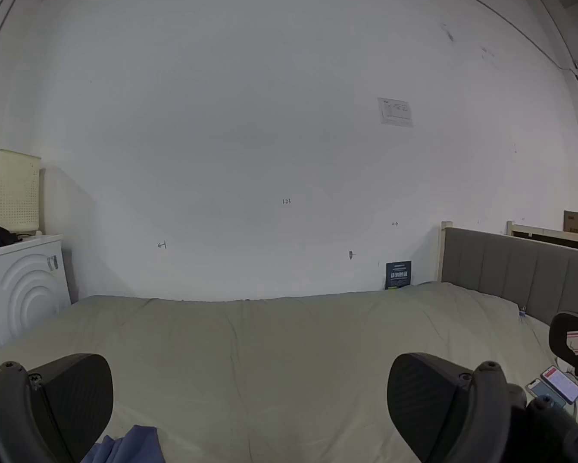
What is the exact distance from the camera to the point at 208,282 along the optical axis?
116.5cm

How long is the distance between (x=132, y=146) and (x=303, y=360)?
125.8 centimetres

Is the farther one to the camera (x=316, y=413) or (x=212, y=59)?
(x=212, y=59)

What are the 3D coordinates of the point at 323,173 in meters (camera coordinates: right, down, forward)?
(0.177, -0.291, 1.211)

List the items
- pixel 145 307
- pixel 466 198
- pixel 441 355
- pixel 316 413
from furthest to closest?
pixel 466 198 > pixel 145 307 > pixel 441 355 > pixel 316 413

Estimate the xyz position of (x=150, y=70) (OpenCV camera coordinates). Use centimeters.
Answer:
(-73.4, -91.9, 102.3)

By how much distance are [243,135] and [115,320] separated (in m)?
1.02

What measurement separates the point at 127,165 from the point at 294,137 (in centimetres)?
88.2

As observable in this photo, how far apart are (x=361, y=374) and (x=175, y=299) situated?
38.38 inches

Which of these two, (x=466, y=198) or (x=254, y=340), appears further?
(x=466, y=198)

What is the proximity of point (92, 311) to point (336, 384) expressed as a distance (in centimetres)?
101.0

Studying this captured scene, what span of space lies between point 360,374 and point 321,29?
5.476 ft

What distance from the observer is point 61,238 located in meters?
0.92

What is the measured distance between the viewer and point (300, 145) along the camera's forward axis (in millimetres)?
1183

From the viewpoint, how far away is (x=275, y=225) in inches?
47.01

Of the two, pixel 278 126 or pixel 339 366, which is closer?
pixel 339 366

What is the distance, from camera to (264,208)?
118.1 centimetres

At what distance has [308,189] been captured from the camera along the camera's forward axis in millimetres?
1206

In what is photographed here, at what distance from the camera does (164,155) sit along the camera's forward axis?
42.74 inches

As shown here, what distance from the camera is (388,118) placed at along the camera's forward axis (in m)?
1.24

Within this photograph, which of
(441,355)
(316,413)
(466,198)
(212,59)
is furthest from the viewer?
(466,198)

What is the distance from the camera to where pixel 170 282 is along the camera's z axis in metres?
1.14

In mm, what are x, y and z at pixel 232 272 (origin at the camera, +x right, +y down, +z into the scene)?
(-279, 204, 1179)
